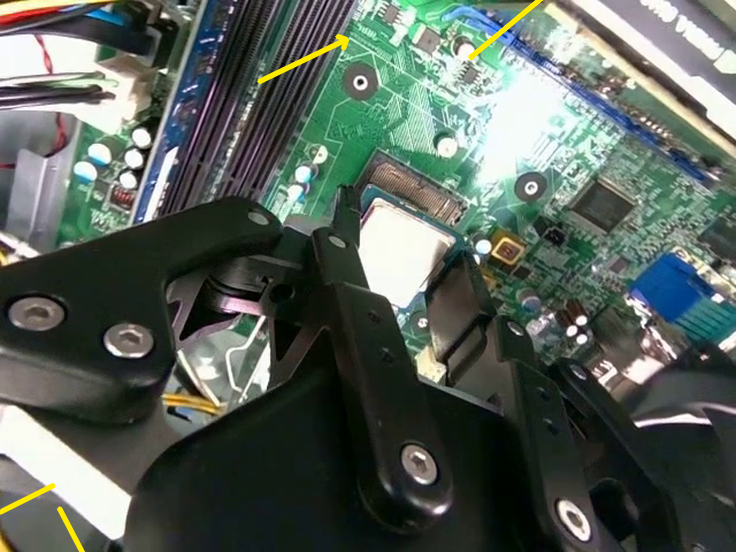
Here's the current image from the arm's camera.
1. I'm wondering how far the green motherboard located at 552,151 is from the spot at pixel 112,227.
17.5 cm
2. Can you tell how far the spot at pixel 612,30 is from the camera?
8.4 cm
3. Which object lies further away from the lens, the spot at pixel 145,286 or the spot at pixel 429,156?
the spot at pixel 429,156
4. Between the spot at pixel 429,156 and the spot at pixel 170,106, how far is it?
8.9 cm
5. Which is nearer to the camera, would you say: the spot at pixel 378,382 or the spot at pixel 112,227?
the spot at pixel 378,382
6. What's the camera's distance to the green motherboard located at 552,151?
16.7 cm
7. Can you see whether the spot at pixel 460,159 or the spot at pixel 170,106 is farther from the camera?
the spot at pixel 460,159
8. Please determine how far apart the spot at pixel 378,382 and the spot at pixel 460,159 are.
11.8 cm
